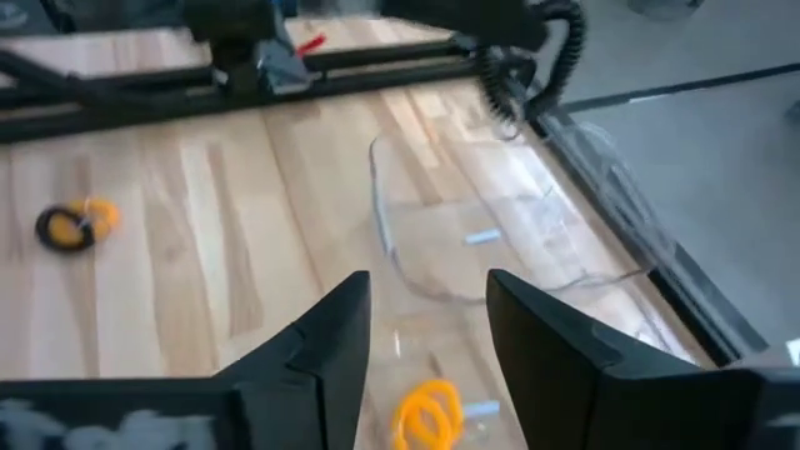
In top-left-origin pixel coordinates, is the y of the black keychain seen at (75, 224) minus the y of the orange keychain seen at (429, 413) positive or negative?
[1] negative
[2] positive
1
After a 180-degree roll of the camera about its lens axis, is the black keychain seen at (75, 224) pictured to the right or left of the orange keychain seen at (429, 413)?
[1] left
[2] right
2
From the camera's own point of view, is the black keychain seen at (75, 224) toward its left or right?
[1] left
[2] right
1
